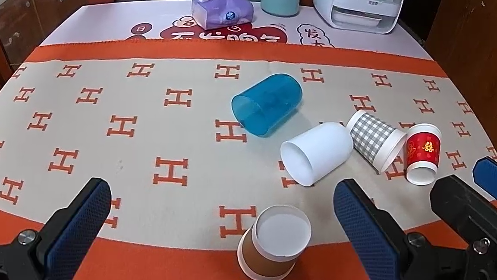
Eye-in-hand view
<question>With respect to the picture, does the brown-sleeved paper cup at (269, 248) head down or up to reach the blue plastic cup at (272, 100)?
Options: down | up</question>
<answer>up</answer>
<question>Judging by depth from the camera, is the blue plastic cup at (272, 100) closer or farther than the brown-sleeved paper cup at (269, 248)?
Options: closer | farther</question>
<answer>farther</answer>
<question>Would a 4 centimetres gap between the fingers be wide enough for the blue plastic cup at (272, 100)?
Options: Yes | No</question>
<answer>No</answer>
